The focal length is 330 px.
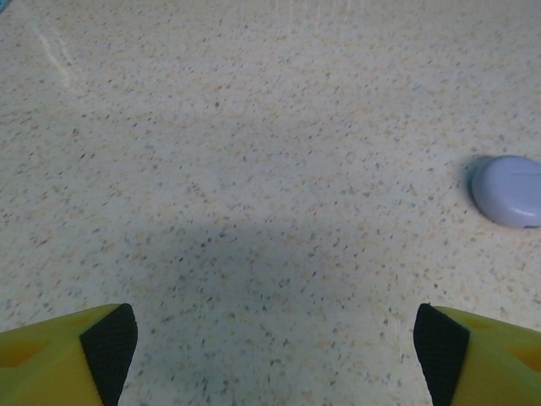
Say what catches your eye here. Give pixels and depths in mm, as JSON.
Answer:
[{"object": "purple case", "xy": [510, 190], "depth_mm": 192}]

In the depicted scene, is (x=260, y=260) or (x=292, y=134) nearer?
(x=260, y=260)

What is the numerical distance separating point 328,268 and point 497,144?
0.527 feet

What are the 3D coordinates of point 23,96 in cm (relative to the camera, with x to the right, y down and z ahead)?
(-19.4, -8.3, 25.5)

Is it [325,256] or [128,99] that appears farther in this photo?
[128,99]

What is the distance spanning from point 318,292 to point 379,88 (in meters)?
0.175

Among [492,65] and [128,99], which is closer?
[128,99]

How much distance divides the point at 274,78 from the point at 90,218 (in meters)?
0.173

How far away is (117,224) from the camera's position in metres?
0.199

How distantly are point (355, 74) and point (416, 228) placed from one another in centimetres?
14.4

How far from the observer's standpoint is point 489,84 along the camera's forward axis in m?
0.268

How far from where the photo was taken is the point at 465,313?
0.080m

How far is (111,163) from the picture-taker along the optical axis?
0.730 ft

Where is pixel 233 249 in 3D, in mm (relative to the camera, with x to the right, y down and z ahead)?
(-21, 27, 191)

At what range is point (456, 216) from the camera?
0.203 m

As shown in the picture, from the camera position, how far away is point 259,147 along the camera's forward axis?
0.756 feet

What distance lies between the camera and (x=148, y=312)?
6.77 inches

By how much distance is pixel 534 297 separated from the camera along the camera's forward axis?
17.8 cm
